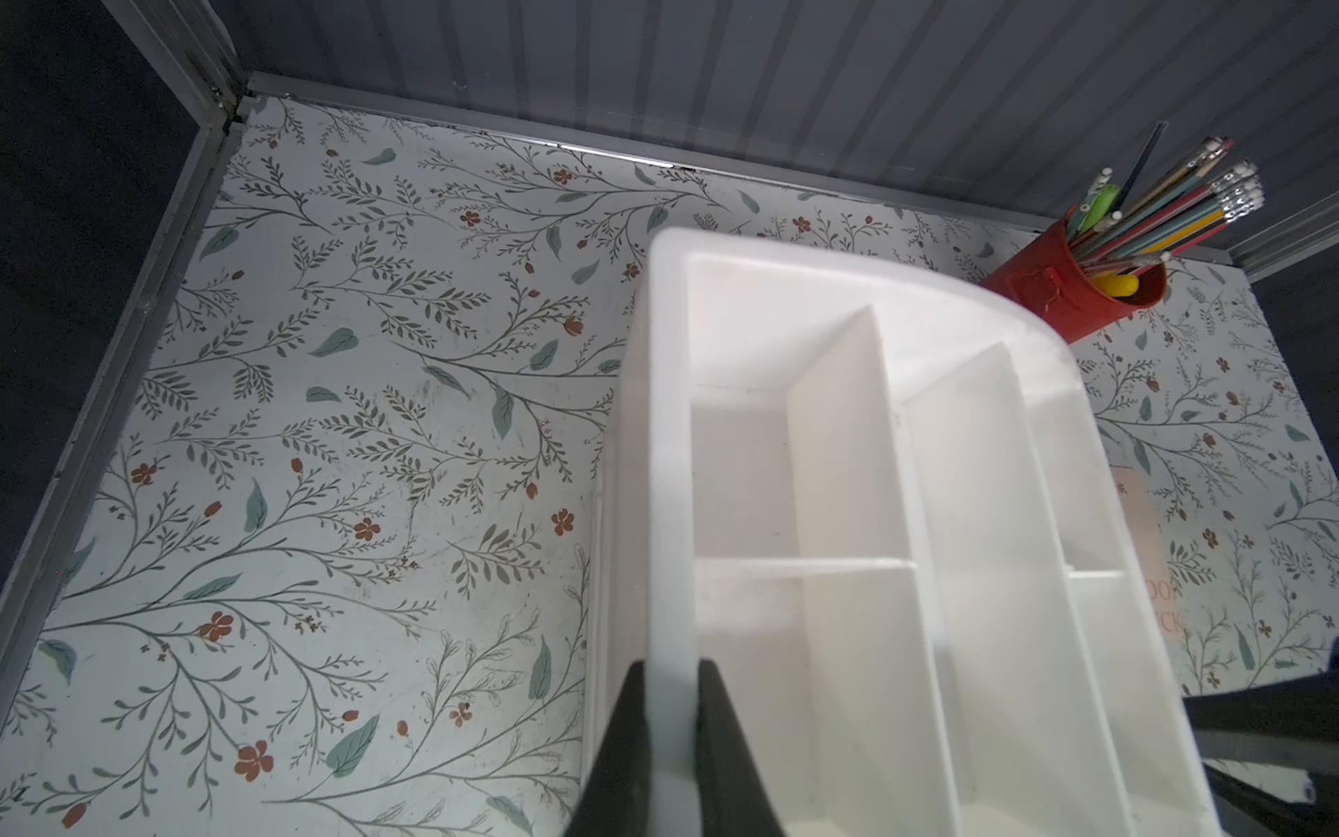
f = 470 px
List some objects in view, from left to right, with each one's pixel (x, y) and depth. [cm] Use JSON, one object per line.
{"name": "red pencil cup", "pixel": [1045, 277], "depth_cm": 38.6}
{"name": "pink paper card", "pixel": [1139, 510], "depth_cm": 44.2}

